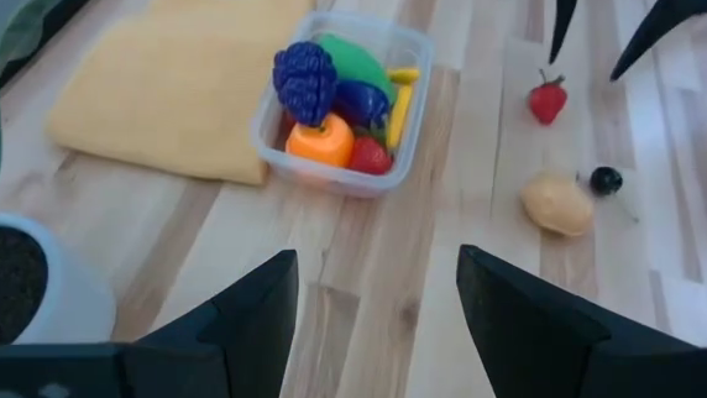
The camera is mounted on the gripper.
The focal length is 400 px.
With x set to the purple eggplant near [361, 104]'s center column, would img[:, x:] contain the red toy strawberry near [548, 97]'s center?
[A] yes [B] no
[A] yes
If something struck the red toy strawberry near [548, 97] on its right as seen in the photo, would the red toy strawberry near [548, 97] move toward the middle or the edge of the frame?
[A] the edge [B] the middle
[B] the middle
